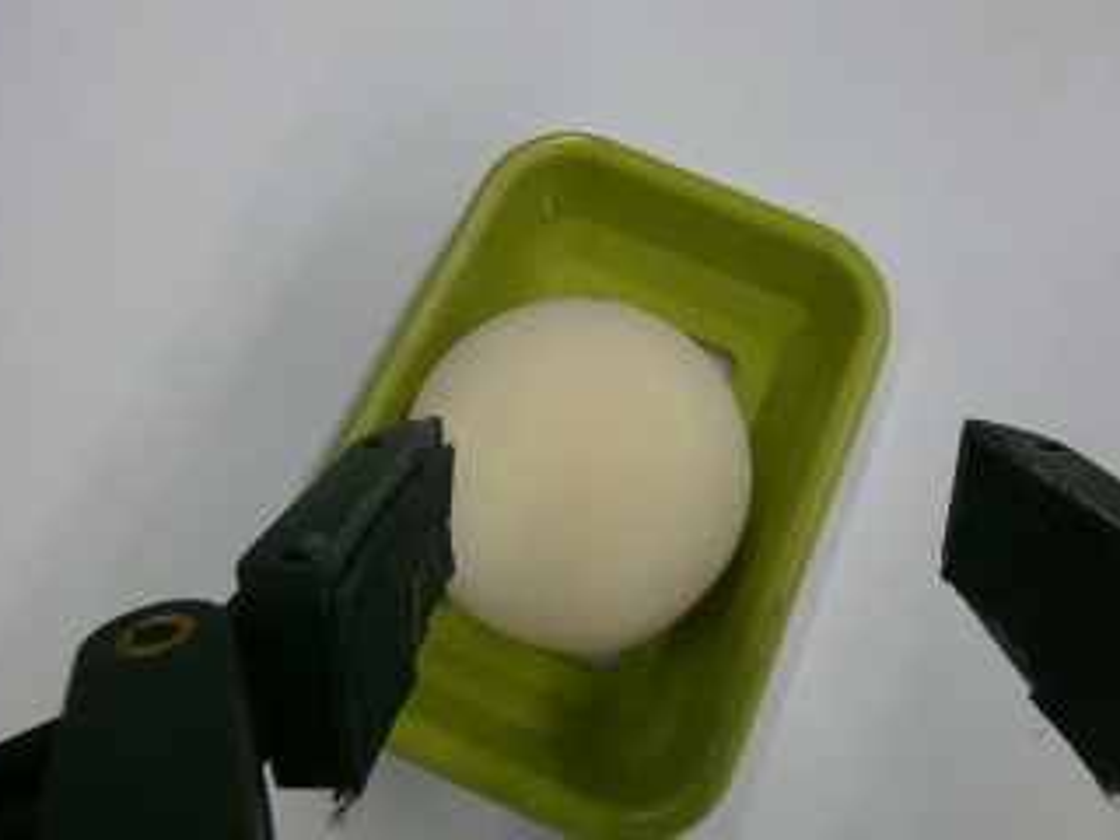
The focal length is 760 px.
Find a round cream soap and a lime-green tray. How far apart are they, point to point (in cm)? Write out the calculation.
Round cream soap: pixel (579, 397), depth ~ 13.7 cm
Lime-green tray: pixel (600, 747), depth ~ 15.2 cm
Gap across the image ~ 7.0 cm
Depth gap = 15.2 - 13.7 = 1.5 cm
Distance = sqrt(gap across the image**2 + depth gap**2) = sqrt(7.0**2 + 1.5**2) = 7.2 cm
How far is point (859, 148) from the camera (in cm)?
21.2
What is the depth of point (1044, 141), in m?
0.216
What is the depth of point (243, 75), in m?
0.208
